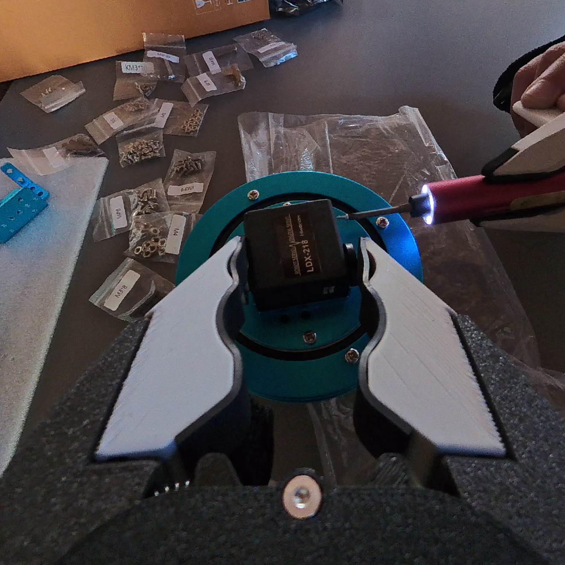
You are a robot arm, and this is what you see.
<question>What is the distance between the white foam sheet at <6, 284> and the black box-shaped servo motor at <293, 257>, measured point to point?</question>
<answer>~24 cm</answer>
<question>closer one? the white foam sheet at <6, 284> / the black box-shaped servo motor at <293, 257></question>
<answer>The black box-shaped servo motor</answer>
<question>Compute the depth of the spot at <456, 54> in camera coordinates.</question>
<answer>~32 cm</answer>
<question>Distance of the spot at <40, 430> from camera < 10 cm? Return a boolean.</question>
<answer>True</answer>
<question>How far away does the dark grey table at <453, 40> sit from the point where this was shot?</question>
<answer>~33 cm</answer>
